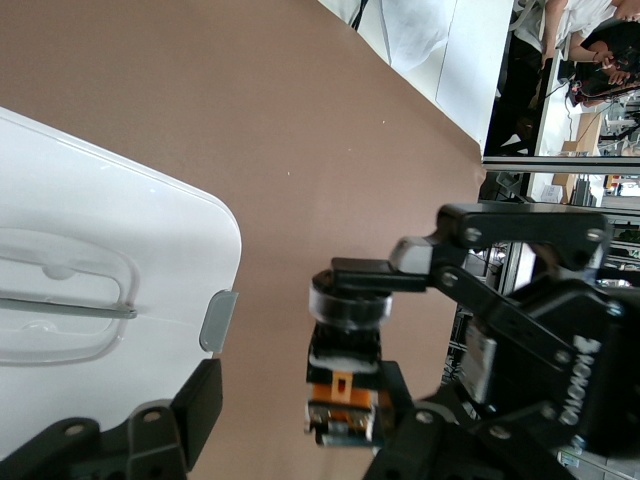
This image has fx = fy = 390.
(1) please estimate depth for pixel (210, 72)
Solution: Roughly 51.0 centimetres.
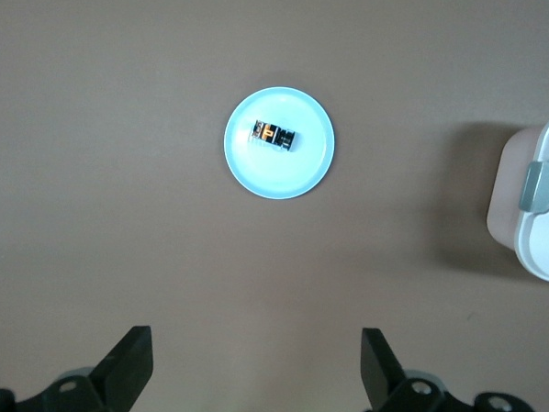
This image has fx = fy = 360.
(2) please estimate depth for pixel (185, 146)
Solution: Roughly 62.7 centimetres.
